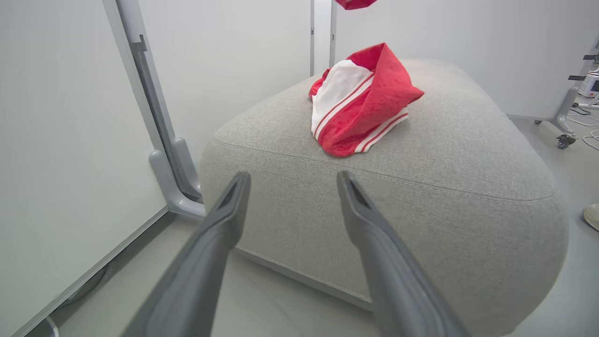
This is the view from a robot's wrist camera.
Would you say the grey seat @ x=468, y=155 lies more than 50 centimeters from where the camera is? Write 1 for yes and 0 for no. 0
Would you say the spot at x=126, y=98 lies more than 100 centimeters from where the camera is? Write 1 for yes and 0 for no. 0
Would you say the spot at x=274, y=238 lies more than 90 centimeters from where the camera is? Write 1 for yes and 0 for no. 0
Would you say the spot at x=273, y=204 lies more than 20 centimeters from where the camera is? Write 1 for yes and 0 for no. 1
Would you say the spot at x=152, y=167 lies more than 40 centimeters from where the camera is? Write 1 for yes and 0 for no. 1
Would you say the spot at x=135, y=57 lies more than 90 centimeters from where the camera is? Write 1 for yes and 0 for no. 0
